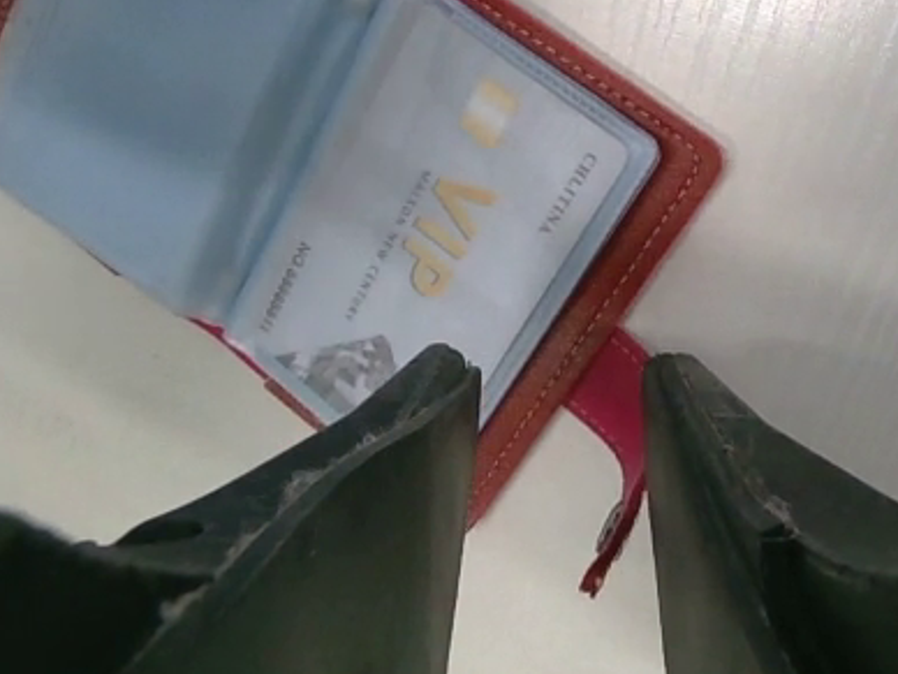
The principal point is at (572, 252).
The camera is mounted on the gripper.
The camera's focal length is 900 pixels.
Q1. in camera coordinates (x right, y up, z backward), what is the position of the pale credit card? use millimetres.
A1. [-23, 13, -177]

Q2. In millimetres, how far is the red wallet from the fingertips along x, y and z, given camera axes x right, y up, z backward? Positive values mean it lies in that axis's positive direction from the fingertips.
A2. [22, 37, -19]

